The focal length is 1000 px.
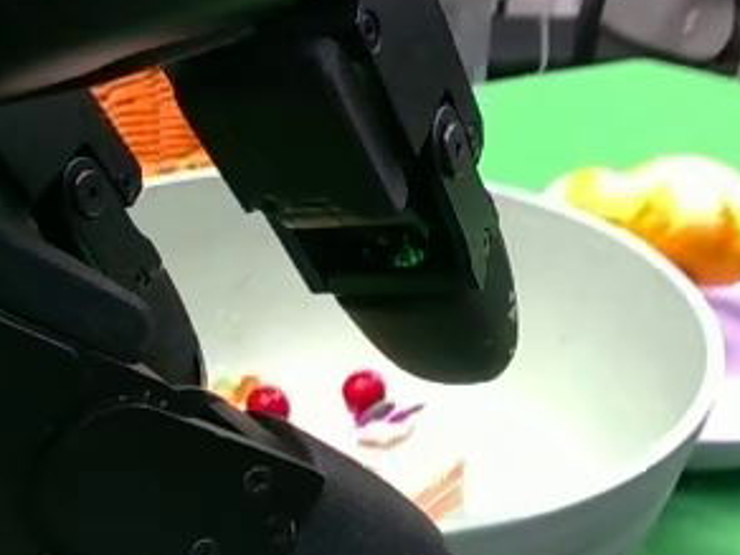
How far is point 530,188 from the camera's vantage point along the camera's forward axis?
60.8cm

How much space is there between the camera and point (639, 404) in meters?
0.271

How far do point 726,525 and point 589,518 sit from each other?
0.159 meters

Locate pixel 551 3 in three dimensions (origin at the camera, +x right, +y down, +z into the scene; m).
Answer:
(0.331, -0.501, 1.830)

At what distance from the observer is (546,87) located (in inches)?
32.89

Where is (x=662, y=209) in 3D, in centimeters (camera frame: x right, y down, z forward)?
(11.2, -2.6, 38.5)

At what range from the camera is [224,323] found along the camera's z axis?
0.343m

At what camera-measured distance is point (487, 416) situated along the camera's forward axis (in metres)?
0.328

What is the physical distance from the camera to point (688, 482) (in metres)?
0.346

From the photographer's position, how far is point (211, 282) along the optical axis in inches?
13.37

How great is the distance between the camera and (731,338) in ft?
1.438

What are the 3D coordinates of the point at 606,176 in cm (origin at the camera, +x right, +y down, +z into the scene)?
(9.4, -4.0, 40.0)

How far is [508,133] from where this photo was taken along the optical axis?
71.5 cm

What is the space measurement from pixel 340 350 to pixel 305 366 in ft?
0.047

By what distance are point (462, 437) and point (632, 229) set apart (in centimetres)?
11.7
